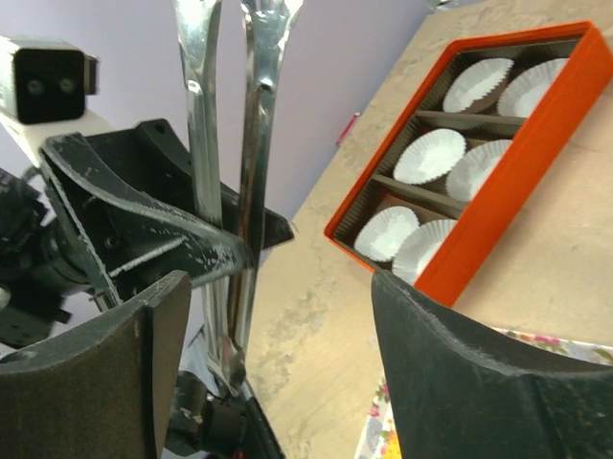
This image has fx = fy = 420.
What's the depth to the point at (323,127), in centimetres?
Roughly 81 cm.
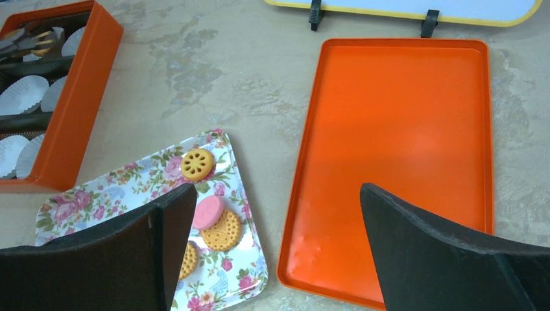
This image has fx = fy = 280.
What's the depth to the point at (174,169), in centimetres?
Roughly 38 cm.
